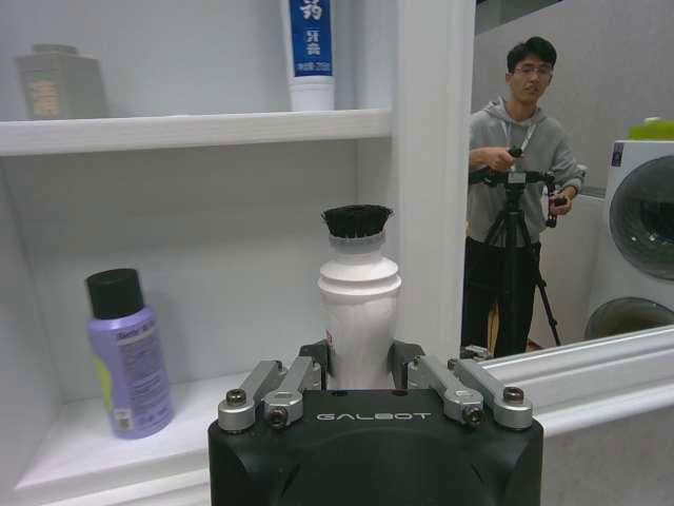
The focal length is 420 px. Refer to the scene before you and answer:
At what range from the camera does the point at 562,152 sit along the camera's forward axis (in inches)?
58.75

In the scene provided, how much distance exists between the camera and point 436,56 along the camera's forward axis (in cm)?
24.0

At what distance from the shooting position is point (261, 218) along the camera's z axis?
34.9cm

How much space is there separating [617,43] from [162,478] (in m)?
2.167

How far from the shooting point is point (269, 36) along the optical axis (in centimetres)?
30.6

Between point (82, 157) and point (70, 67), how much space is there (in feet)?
0.234

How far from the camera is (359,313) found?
0.192 m

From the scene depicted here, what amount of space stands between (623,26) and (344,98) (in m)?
1.941

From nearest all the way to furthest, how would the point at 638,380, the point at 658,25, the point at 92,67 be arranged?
the point at 92,67 < the point at 638,380 < the point at 658,25

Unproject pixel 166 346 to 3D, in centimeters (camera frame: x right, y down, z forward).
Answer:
(-14.8, 7.6, 35.8)

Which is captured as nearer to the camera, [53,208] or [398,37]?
[398,37]

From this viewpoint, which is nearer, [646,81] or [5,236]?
[5,236]

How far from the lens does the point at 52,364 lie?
1.091 feet

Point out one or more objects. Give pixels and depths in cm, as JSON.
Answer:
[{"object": "white bottle", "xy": [358, 302], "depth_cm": 19.0}, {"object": "purple bottle", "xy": [129, 353], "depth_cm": 28.5}]

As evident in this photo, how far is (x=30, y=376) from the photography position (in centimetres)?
29.8

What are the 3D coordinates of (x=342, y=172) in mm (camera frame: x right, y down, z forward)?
(4, -74, 356)

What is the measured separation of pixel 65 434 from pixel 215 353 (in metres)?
0.123

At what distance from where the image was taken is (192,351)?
0.364 m
